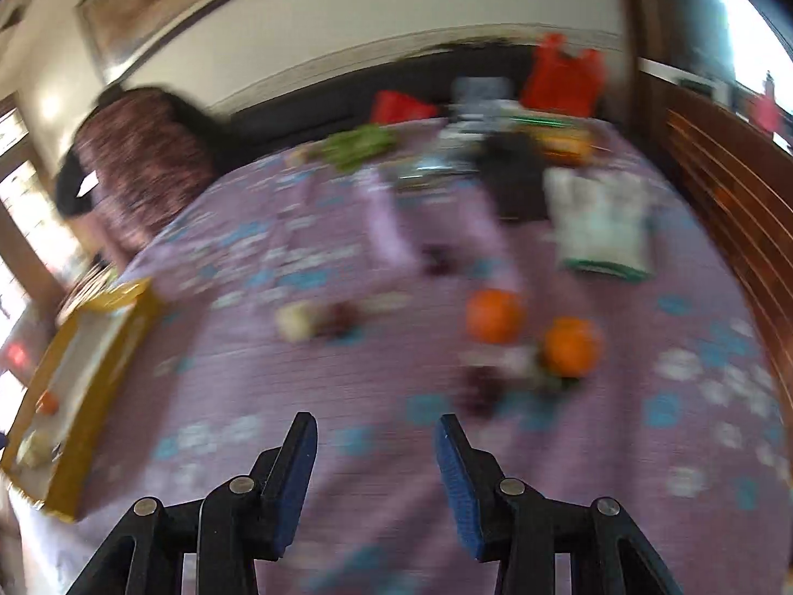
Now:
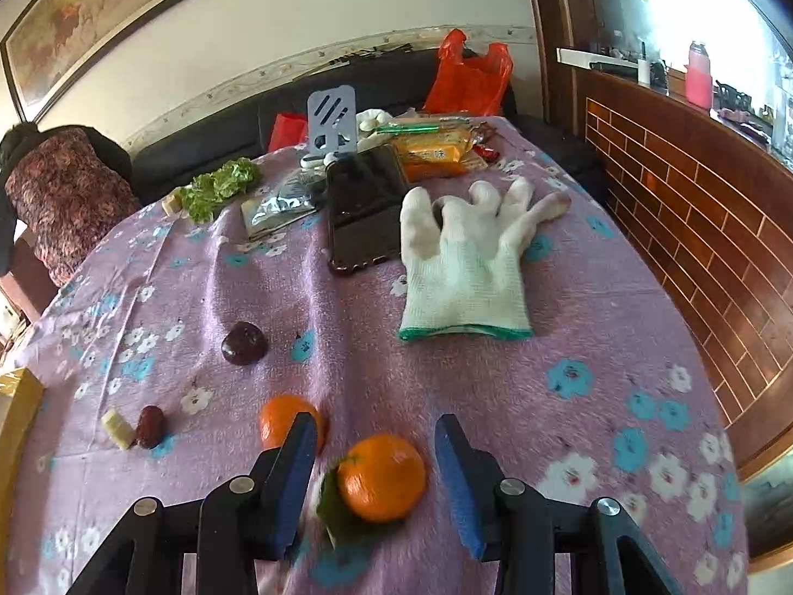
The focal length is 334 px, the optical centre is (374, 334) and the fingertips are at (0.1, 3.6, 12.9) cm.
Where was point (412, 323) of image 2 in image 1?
[575, 257]
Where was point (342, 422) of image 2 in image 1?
[532, 317]
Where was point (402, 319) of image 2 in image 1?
[558, 257]
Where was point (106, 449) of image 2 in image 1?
[269, 344]
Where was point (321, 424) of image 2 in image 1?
[519, 319]
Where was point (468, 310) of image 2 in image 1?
[610, 254]
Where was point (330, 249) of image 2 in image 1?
[497, 202]
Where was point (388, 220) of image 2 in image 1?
[537, 188]
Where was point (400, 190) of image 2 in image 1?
[538, 168]
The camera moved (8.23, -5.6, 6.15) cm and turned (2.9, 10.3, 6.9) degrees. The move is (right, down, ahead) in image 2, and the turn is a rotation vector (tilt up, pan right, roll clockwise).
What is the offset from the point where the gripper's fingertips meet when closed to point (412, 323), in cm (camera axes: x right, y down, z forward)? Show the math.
Same point in image 1: (575, 257)
Lens distortion: too large to triangulate
Depth ≈ 17.8 cm
Right of the camera = (x - centre x) * depth / focal length = (412 - 374) * 17.8 / 334 = 2.0 cm
Down from the camera = (y - centre y) * depth / focal length = (323 - 334) * 17.8 / 334 = -0.6 cm
From the fingertips = (right, down, depth) - fingertips = (2.0, -0.6, 17.8) - (0.1, 3.6, 12.9) = (1.9, -4.2, 4.9) cm
Between the fingers? no
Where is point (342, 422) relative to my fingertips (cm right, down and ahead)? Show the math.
Same point in image 1: (532, 317)
Lens distortion: too large to triangulate
Depth ≈ 16.1 cm
Right of the camera = (x - centre x) * depth / focal length = (342 - 374) * 16.1 / 334 = -1.5 cm
Down from the camera = (y - centre y) * depth / focal length = (422 - 334) * 16.1 / 334 = 4.2 cm
From the fingertips = (right, down, depth) - fingertips = (-1.5, 4.2, 16.1) - (0.1, 3.6, 12.9) = (-1.6, 0.6, 3.2) cm
Between the fingers? no
